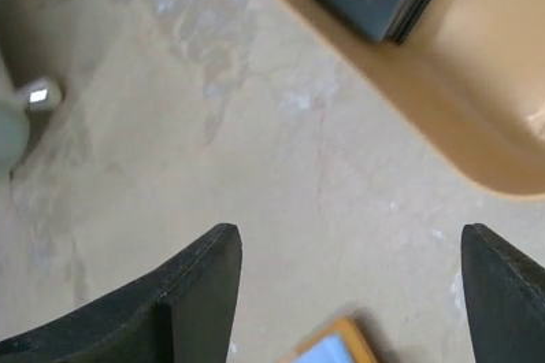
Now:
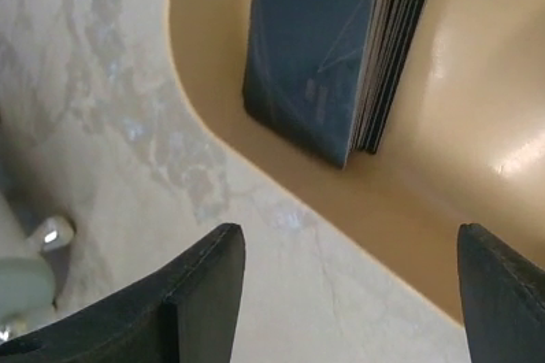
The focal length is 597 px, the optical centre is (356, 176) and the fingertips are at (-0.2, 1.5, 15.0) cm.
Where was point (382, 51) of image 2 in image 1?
out of view
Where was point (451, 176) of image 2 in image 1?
[464, 68]
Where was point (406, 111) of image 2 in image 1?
[439, 10]
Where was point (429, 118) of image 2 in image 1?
[457, 19]
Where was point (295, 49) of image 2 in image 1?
out of view
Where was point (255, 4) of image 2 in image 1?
out of view
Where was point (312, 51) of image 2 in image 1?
out of view
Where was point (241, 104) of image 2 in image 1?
out of view
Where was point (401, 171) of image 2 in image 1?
[422, 60]
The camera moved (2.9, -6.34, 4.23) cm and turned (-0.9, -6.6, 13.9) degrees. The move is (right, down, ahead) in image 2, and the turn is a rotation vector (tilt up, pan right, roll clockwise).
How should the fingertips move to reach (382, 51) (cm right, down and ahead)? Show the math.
Same point in image 1: out of view, so can't triangulate
Depth ≈ 19.4 cm
Right of the camera = (x - centre x) × depth / focal length = (382 - 356) × 19.4 / 597 = 0.8 cm
Down from the camera = (y - centre y) × depth / focal length = (51 - 176) × 19.4 / 597 = -4.1 cm
Offset = (right, down, depth) - fingertips = (0.8, -4.1, 19.4) - (-0.2, 1.5, 15.0) = (1.0, -5.6, 4.4) cm
Would closing now pinch that exact spot? no
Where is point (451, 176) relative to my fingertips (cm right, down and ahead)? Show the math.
Same point in image 1: (464, 68)
Lens distortion: small
With the camera's turn undone = (464, 68) rotated by (0.9, 6.6, -13.9) degrees = (505, 24)
Parallax in y = 24 - 176 = -152 px
Pixels from centre = 24 - 176 = -152 px
Depth = (focal length × move down - pixels from centre × move ahead) / parallax = (597 × (-6.34) - (-152) × 4.23) / (-152) = (-3784.98 - (-642.96)) / (-152) = -3142.02 / (-152) = 20.7 cm
Right of the camera = (x - centre x) × depth / focal length = (451 - 356) × 20.7 / 597 = 3.3 cm
Down from the camera = (y - centre y) × depth / focal length = (176 - 176) × 20.7 / 597 = 0.0 cm
Offset = (right, down, depth) - fingertips = (3.3, 0.0, 20.7) - (-0.2, 1.5, 15.0) = (3.5, -1.5, 5.7) cm
Would closing now pinch that exact spot? no
